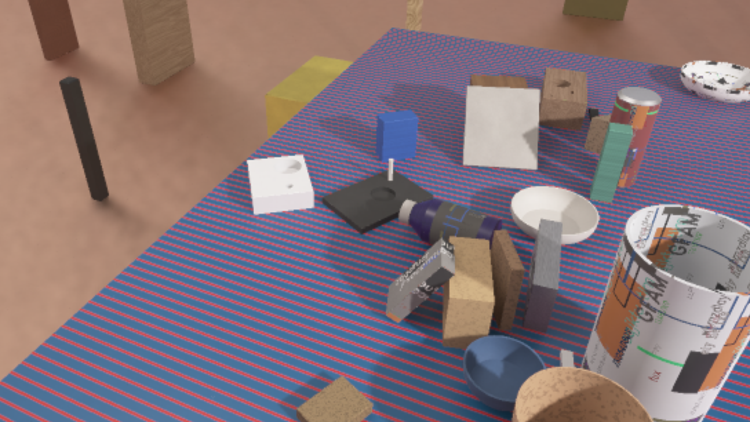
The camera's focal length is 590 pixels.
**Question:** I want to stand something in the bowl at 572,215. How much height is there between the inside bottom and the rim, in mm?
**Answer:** 25

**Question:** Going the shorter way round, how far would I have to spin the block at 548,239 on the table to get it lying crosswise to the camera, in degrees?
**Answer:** 73

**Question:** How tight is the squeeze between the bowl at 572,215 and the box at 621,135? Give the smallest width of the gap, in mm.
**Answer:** 50

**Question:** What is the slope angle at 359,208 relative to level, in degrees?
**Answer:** 0

